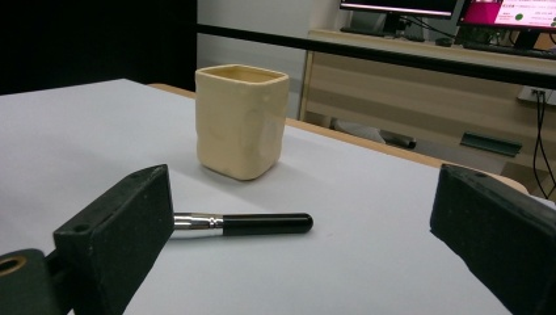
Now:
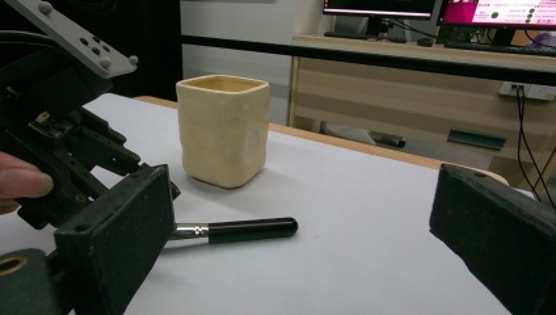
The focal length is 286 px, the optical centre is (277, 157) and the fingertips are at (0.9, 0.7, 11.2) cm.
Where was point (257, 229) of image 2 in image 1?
[272, 223]
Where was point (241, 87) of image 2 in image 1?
[261, 78]
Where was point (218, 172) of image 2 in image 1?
[233, 164]
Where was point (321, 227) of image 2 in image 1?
[335, 225]
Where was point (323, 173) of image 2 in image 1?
[337, 170]
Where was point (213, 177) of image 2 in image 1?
[227, 169]
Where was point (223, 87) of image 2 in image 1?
[242, 77]
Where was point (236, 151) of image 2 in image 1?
[253, 143]
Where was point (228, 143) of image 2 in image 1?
[245, 135]
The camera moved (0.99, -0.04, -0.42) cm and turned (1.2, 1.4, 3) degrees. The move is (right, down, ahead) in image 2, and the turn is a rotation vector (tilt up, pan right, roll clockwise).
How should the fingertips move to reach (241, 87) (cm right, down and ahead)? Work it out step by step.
In image 1: (261, 78)
Lens distortion: small
Without the rotation = (261, 78) rotated by (-1.2, -1.4, -3) degrees = (250, 85)
Parallax in x = 250 - 241 = 9 px, too small to triangulate
Estimated depth ≈ 34.5 cm
Right of the camera = (x - centre x) * depth / focal length = (241 - 277) * 34.5 / 286 = -4.3 cm
Down from the camera = (y - centre y) * depth / focal length = (87 - 157) * 34.5 / 286 = -8.4 cm
Offset = (right, down, depth) - fingertips = (-4.3, -8.4, 34.5) - (0.9, 0.7, 11.2) = (-5.2, -9.1, 23.3) cm
Between the fingers? no
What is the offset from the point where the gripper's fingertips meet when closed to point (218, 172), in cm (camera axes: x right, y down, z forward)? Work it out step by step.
In image 1: (233, 164)
Lens distortion: small
Without the rotation = (233, 164) rotated by (-1.2, -1.4, -3) degrees = (226, 173)
Parallax in x = 226 - 218 = 8 px, too small to triangulate
Estimated depth ≈ 30.6 cm
Right of the camera = (x - centre x) * depth / focal length = (218 - 277) * 30.6 / 286 = -6.3 cm
Down from the camera = (y - centre y) * depth / focal length = (172 - 157) * 30.6 / 286 = 1.6 cm
Offset = (right, down, depth) - fingertips = (-6.3, 1.6, 30.6) - (0.9, 0.7, 11.2) = (-7.2, 0.9, 19.4) cm
Between the fingers? no
